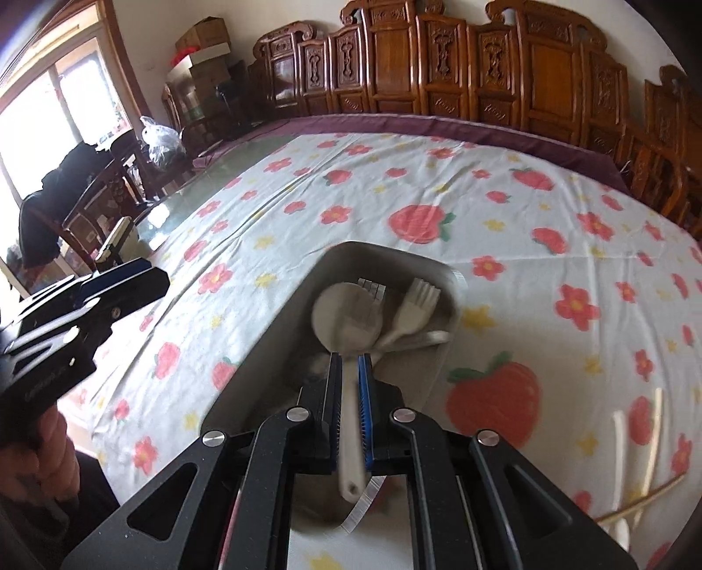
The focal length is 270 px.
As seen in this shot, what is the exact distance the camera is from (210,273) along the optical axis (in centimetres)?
34.0

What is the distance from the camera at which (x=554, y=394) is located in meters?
0.162

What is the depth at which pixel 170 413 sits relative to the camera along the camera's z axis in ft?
0.710

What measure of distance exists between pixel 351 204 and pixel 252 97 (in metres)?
1.702

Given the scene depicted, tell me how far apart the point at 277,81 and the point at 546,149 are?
1507 millimetres

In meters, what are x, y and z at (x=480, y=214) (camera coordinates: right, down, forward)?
(0.169, -0.105, 0.308)

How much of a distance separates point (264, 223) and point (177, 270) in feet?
0.533

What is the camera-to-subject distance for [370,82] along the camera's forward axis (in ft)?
3.238

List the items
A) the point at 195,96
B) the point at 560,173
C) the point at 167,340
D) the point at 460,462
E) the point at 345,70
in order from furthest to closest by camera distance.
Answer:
the point at 195,96 > the point at 345,70 > the point at 560,173 > the point at 167,340 > the point at 460,462

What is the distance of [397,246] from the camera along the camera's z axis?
0.299 meters

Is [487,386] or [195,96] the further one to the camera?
[195,96]

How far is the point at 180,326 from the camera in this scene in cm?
28.8

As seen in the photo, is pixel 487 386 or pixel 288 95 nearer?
pixel 487 386

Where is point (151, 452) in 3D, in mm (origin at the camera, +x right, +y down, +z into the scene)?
(-206, 163, 188)

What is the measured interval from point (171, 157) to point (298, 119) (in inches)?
33.83

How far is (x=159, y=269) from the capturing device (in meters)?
0.123

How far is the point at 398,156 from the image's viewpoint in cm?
44.7
